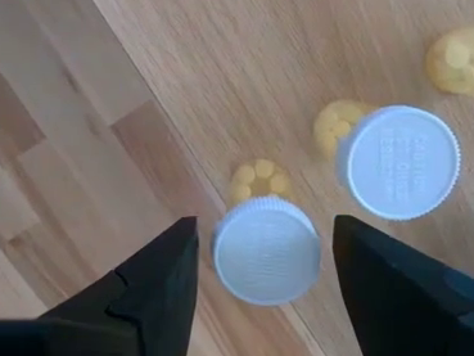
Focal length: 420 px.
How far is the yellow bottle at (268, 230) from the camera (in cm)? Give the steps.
Actual size ≈ 2.5 cm
Opposite edges: (212, 259), (304, 213)
Apparent size = √((304 − 212)² + (259 − 213)²) = 103 px
Distance = focal length × actual size ÷ apparent size = 420 × 2.5 ÷ 103 = 10.2 cm
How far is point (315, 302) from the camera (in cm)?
17.1
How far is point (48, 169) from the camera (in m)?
0.309
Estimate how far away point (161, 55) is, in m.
0.150
